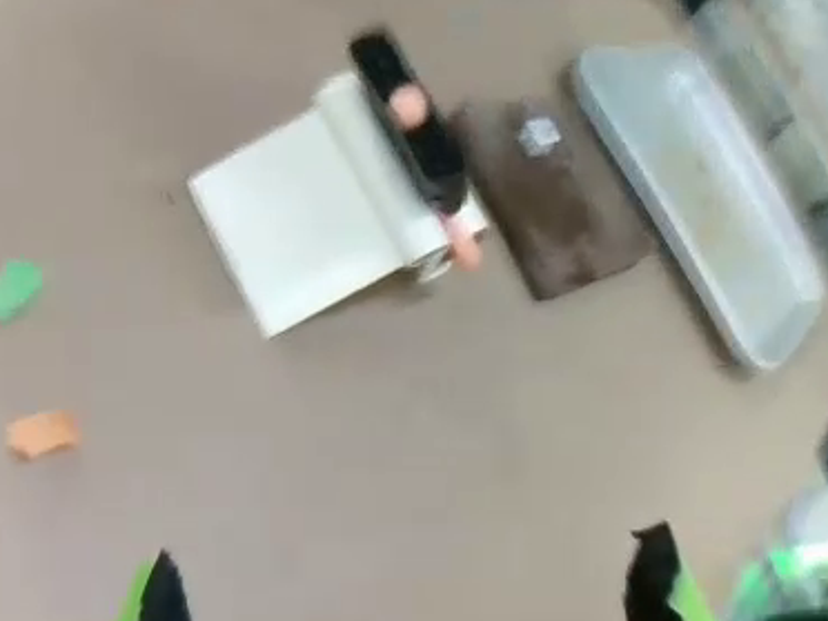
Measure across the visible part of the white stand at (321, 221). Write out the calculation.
True size: about 10.0 cm
Edge pixels: (274, 132), (357, 289)
Size in pixels = sqrt((357 - 274)^2 + (289 - 132)^2) = 178 px
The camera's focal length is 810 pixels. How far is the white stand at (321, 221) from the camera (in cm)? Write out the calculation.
Distance = focal length * true size / size in pixels = 810 * 10.0 / 178 = 45.5 cm
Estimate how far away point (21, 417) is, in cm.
34.9
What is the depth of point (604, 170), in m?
0.708
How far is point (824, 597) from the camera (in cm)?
82.1
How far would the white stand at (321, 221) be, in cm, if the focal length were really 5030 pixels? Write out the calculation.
Distance = focal length * true size / size in pixels = 5030 * 10.0 / 178 = 282.6 cm
